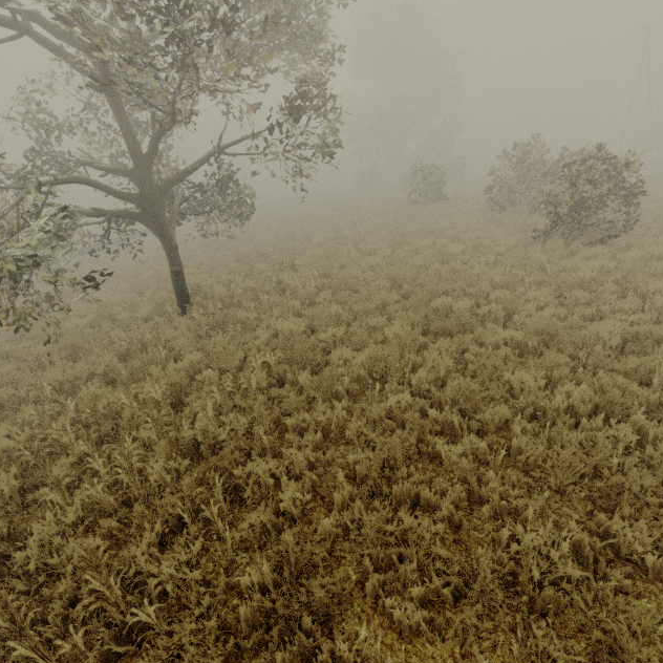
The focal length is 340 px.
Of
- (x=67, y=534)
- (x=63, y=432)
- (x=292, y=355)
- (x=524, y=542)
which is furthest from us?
(x=292, y=355)

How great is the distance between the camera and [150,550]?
356 centimetres

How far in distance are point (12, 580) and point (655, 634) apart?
6.09 meters

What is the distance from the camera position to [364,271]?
39.1 ft

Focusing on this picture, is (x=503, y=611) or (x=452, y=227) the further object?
(x=452, y=227)

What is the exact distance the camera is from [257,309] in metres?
10.4

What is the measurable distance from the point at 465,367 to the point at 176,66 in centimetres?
768

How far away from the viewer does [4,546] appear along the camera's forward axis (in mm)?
3575

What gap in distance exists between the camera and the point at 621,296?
8.01 metres

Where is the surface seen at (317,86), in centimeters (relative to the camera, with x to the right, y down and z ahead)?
(-38, -644, 883)

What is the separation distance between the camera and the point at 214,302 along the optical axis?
9973 mm

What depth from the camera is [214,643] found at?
2.91 m

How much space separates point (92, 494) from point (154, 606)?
2101mm

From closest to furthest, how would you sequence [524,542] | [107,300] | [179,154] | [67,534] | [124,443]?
1. [524,542]
2. [67,534]
3. [124,443]
4. [107,300]
5. [179,154]

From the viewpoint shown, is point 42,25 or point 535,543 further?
point 42,25

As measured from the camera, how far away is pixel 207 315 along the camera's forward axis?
9.09m

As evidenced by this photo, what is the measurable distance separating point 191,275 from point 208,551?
483 inches

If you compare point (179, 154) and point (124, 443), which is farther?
point (179, 154)

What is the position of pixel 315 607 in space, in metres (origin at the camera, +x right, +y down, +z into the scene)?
(-0.14, 2.34, 2.85)

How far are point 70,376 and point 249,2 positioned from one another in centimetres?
833
